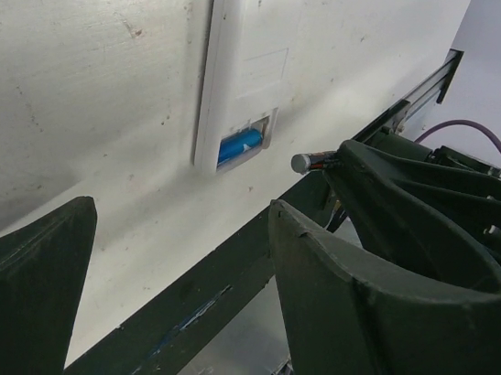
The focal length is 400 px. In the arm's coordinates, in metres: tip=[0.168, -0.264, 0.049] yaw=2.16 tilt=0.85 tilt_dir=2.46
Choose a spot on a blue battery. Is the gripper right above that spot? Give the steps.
Blue battery: pixel (238, 144)
Where the gripper would land: (114, 160)
Error right in the image ≈ 0.072 m
Error up in the image ≈ -0.023 m, after correcting for the viewing angle (in raw pixels, the point is above the landing spot)
Image right, in the arm's axes = (cos(yaw), sin(yaw)) = (cos(2.16), sin(2.16)) = (-0.556, 0.831)
Image up, in the arm's axes = (-sin(yaw), cos(yaw)) = (-0.831, -0.556)
Move = error right · image right + error up · image up = 0.072 · (-0.556, 0.831) + (-0.023) · (-0.831, -0.556) = (-0.021, 0.073) m
Goal = tip + move = (0.168, -0.264) + (-0.021, 0.073) = (0.147, -0.191) m
Distance to move = √((-0.021)² + 0.073²) = 0.076 m
Lined up (within 0.02 m)? 0.076 ≥ 0.02, so no
